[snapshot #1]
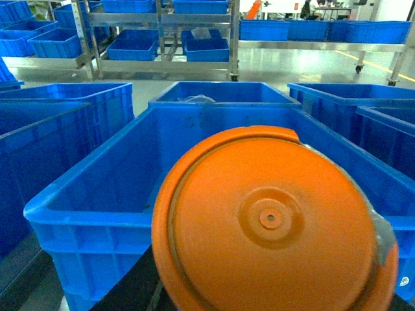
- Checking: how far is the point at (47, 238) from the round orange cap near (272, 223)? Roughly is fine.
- About 7 in.
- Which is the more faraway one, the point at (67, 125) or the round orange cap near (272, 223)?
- The point at (67, 125).
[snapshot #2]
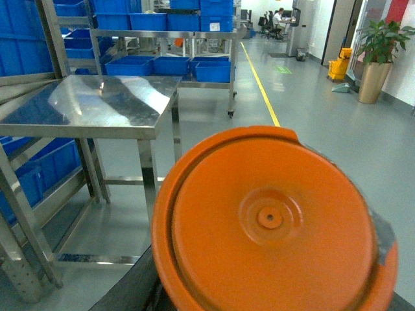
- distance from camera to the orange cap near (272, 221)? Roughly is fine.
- About 3 in.
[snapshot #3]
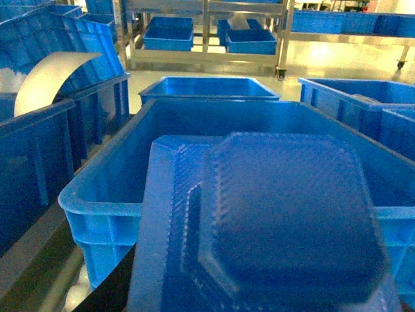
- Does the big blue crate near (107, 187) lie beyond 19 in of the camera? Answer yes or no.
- No.
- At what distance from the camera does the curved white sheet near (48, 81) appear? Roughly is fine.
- About 20 in.
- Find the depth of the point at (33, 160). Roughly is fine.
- About 17 in.
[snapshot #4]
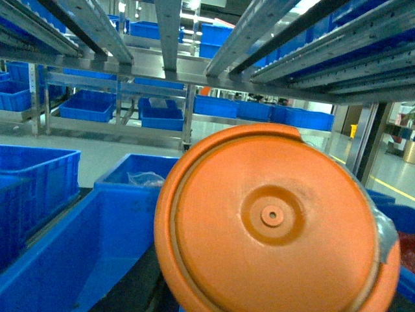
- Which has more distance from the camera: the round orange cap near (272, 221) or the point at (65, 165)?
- The point at (65, 165).
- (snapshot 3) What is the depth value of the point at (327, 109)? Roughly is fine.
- About 31 in.
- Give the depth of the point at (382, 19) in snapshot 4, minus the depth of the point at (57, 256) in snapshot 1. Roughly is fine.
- 6 in.
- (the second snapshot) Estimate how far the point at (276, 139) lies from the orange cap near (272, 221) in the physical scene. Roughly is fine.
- About 1 in.
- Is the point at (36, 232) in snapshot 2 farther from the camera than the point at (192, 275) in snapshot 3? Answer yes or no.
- Yes.
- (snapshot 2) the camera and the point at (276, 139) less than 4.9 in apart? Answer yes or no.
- Yes.
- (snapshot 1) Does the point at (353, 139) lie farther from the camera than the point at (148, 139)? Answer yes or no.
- Yes.
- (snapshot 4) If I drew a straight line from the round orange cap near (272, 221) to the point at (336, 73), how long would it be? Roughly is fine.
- About 28 in.
